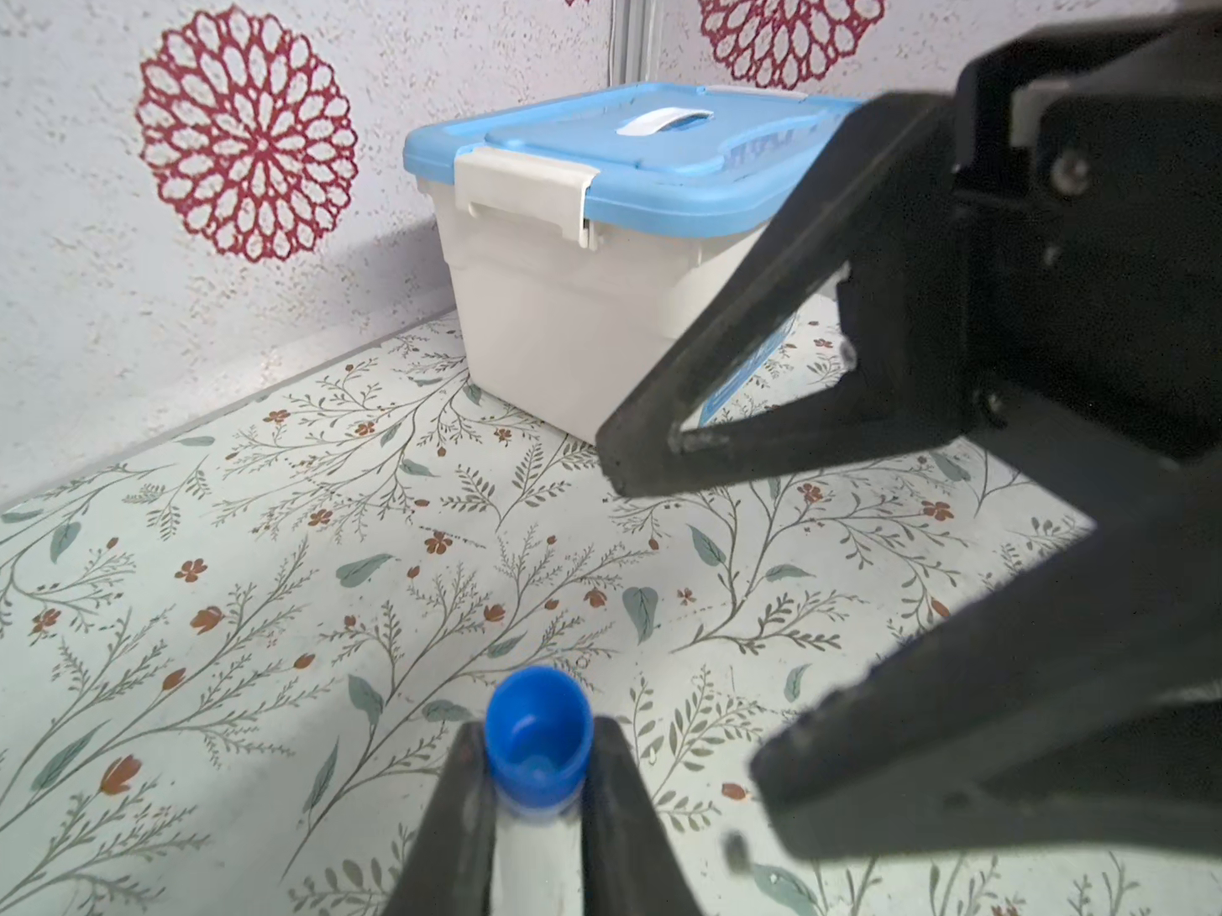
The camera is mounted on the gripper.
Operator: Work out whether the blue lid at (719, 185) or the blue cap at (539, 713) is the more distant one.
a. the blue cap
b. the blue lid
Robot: b. the blue lid
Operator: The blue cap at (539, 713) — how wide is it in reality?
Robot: 1.6 centimetres
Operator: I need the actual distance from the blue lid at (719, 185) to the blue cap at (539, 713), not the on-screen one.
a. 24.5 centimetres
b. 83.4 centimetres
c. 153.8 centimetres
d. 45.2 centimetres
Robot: a. 24.5 centimetres
